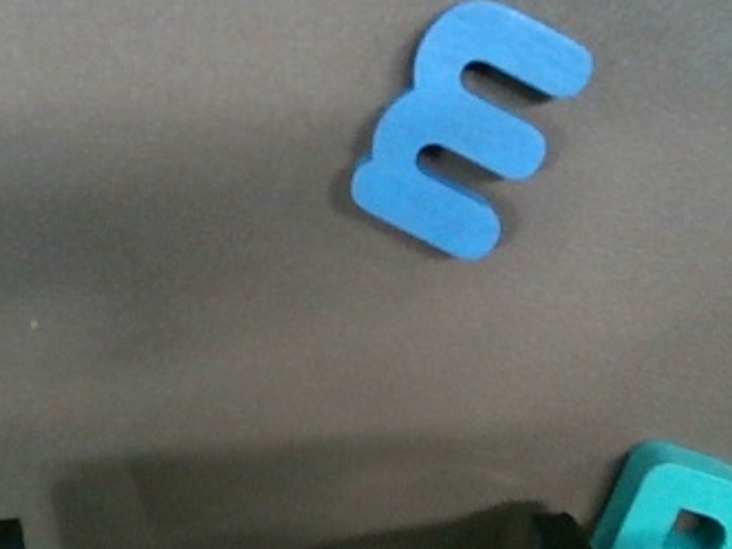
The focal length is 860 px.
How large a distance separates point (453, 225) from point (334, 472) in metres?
0.051

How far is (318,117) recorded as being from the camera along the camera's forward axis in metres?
0.134

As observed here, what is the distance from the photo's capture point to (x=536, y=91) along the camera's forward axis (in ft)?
0.432

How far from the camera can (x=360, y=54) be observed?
13.1 cm

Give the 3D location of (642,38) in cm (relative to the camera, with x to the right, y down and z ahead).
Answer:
(4.2, -3.6, 12.9)

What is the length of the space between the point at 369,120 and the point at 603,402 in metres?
0.062

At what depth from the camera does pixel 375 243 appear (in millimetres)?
140

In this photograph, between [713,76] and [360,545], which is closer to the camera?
[713,76]

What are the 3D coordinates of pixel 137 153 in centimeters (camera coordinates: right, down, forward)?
(-3.7, -2.0, 13.7)

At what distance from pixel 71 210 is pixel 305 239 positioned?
3.9 cm

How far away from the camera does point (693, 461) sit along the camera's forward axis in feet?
0.476

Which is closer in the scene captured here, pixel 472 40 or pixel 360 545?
pixel 472 40

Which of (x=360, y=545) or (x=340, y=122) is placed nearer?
(x=340, y=122)

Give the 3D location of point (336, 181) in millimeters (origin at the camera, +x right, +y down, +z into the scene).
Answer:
(-5, -15, 137)

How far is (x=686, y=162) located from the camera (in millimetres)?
134

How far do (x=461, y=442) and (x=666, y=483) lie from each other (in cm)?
3.4

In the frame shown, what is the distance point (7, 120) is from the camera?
136 millimetres

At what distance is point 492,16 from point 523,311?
1.91 inches

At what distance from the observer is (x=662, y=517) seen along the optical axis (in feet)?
0.475

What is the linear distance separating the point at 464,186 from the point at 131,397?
68mm

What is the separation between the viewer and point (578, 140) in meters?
0.134
